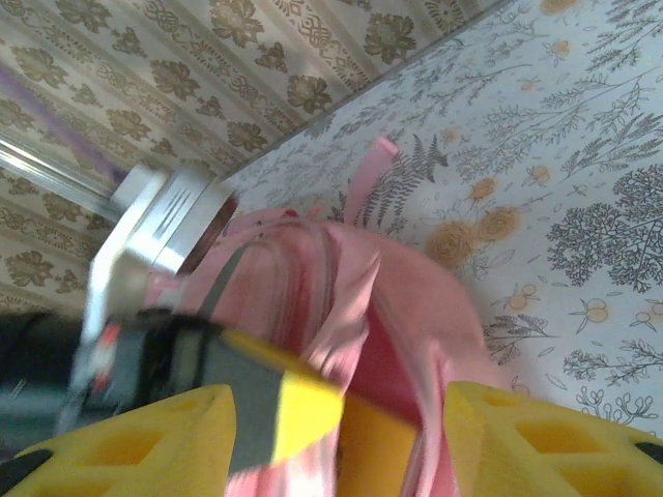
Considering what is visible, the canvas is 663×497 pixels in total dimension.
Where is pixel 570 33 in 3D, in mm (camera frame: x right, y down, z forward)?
(208, -189, 353)

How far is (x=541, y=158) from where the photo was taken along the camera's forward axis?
1.038ft

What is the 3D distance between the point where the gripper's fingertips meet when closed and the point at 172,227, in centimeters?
10.5

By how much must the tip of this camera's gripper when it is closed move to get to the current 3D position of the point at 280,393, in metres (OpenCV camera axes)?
(-0.022, 0.020, 0.061)

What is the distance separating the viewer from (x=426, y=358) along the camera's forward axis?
0.703ft

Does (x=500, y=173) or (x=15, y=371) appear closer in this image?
(x=15, y=371)

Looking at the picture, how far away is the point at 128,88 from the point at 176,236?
56.0 centimetres

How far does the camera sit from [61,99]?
24.85 inches

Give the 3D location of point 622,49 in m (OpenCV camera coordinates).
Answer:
(0.225, -0.156, 0.313)

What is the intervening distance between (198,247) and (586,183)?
0.266m

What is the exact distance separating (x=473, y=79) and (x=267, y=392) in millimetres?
378

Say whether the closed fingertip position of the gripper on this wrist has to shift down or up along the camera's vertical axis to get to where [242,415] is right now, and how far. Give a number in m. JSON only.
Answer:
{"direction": "down", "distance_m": 0.028}

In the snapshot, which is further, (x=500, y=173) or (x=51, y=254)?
(x=51, y=254)

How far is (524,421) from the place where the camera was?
0.234ft

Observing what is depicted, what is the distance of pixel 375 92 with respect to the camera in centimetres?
51.5

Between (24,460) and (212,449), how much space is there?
31 mm

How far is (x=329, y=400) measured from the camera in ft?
0.567

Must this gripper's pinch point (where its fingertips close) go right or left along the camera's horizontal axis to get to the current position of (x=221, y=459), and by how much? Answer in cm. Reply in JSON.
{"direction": "left", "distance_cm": 2.5}

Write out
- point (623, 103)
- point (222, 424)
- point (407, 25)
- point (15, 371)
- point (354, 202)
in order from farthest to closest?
point (407, 25), point (354, 202), point (623, 103), point (15, 371), point (222, 424)

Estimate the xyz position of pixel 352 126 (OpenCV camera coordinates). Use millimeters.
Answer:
(23, -154, 512)

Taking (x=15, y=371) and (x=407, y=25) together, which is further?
(x=407, y=25)

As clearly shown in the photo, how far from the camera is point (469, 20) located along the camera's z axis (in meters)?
0.475

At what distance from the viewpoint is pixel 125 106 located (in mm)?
635

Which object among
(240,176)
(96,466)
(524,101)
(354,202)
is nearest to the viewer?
(96,466)

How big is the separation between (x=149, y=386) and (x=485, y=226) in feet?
0.881

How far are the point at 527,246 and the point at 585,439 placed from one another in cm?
24.9

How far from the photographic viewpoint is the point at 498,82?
0.382m
